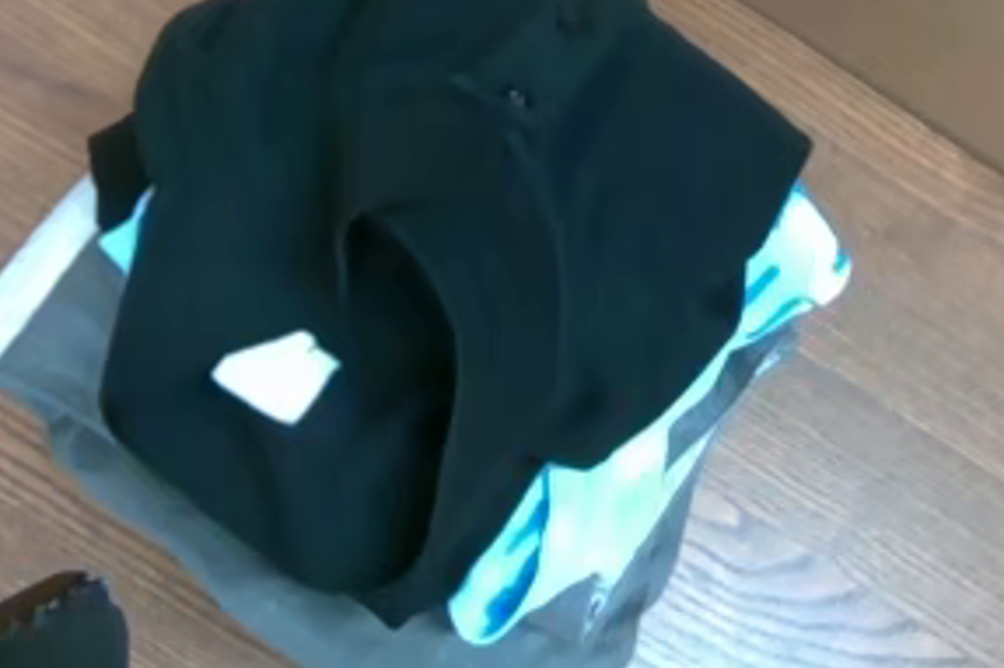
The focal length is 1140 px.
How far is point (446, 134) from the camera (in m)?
0.35
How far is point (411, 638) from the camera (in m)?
0.42
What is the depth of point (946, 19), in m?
0.59
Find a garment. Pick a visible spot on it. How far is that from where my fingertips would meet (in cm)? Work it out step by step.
Where the fingertips would meet: at (661, 639), depth ~ 9.5 cm
Garment: at (470, 176), depth ~ 34.5 cm
Ahead = object depth - fingertip depth = 34.5 - 9.5 = 25.0 cm
Right of the fingertips ~ -6.0 cm
Down from the fingertips ~ -5.2 cm
Distance = sqrt(ahead**2 + right**2 + down**2) = sqrt(25.0**2 + (-6.0)**2 + (-5.2)**2) = 26.2 cm
